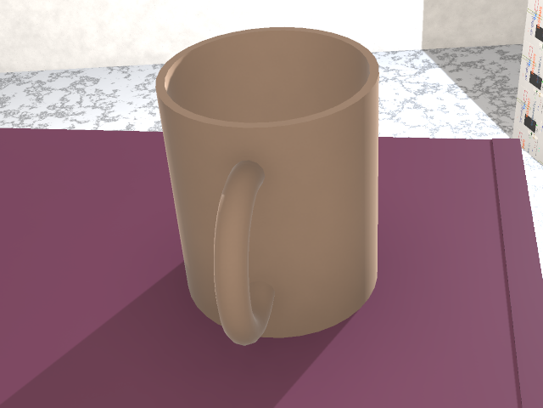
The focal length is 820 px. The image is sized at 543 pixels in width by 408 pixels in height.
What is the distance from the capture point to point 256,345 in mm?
286

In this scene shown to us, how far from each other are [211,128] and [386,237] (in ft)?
0.373

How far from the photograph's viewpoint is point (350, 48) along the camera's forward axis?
28.3 cm

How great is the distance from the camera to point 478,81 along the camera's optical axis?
331.6 cm

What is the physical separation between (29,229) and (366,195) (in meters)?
0.158

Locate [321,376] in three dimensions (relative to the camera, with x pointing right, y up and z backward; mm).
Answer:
(17, -57, -272)

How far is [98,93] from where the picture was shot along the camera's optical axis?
346.0 centimetres

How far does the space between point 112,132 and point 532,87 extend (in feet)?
8.269

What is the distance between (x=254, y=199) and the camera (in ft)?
0.773

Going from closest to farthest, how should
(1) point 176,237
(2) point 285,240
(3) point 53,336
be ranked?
(2) point 285,240, (3) point 53,336, (1) point 176,237

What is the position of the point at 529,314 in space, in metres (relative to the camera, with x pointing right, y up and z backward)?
(0.091, -0.039, -0.289)

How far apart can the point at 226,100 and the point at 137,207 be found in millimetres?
78

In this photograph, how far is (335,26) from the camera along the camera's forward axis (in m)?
3.542

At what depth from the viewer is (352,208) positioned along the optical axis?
26.9 cm

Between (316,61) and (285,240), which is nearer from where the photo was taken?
(285,240)

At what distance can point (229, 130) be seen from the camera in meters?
0.242

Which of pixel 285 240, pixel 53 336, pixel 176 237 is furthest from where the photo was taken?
pixel 176 237

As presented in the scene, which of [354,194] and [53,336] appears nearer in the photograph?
[354,194]

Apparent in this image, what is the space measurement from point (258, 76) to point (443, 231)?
0.098 metres

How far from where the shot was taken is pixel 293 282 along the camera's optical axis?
0.899ft

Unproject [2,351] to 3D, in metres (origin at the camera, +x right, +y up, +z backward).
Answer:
(-0.096, -0.053, -0.292)

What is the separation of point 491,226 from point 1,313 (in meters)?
0.196

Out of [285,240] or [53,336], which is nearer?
[285,240]
